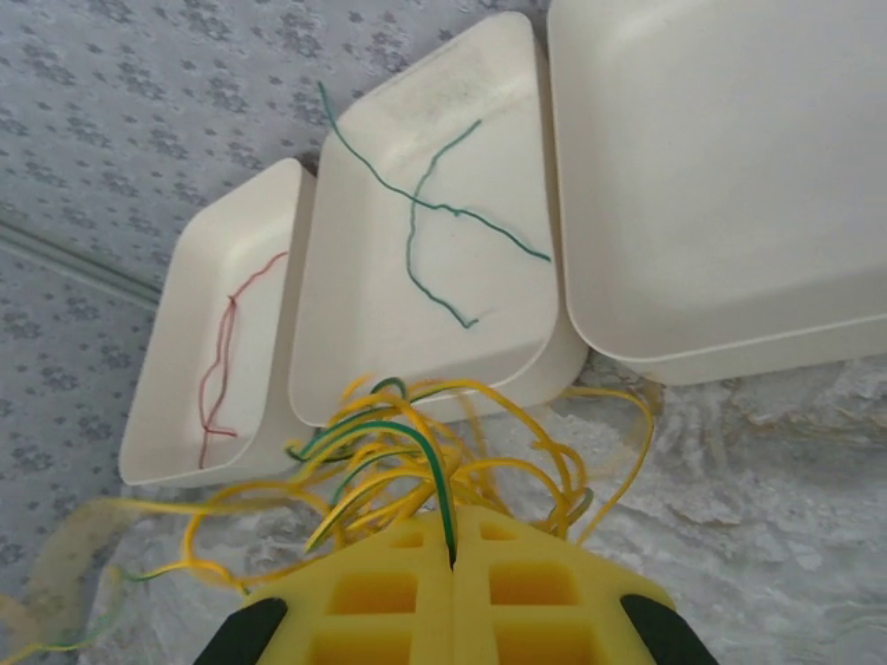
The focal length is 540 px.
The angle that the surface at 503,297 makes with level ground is 1 deg.
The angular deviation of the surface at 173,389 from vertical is 5 deg.
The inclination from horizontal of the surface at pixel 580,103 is 85 deg.
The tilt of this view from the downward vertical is 43 deg.
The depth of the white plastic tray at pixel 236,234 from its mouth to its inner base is 74 mm.
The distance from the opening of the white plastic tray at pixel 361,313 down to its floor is 74 mm.
